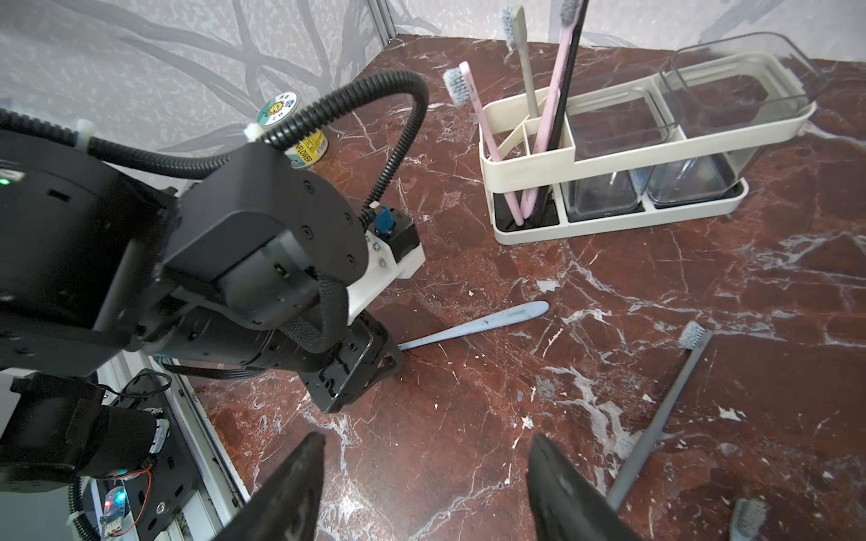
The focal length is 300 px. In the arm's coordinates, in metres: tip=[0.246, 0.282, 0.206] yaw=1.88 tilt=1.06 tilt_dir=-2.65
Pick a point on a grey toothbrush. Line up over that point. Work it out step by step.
Grey toothbrush: pixel (696, 336)
Going straight down, the gripper lands at: (497, 466)
Gap right in the image ≈ 0.171 m
Gap up in the image ≈ 0.084 m
Image right, in the arm's axes = (cos(yaw), sin(yaw)) = (cos(1.88), sin(1.88)) = (-0.304, 0.953)
Image up, in the arm's axes = (-sin(yaw), cos(yaw)) = (-0.953, -0.304)
Move = gap right · image right + gap up · image up = 0.171 · (-0.304, 0.953) + 0.084 · (-0.953, -0.304) = (-0.132, 0.137) m
Goal = tip + move = (0.246, 0.282) + (-0.132, 0.137) = (0.114, 0.419) m
Distance to move = √((-0.132)² + 0.137²) = 0.190 m
Lined up before moving (within 0.02 m)? 0.190 ≥ 0.02, so no
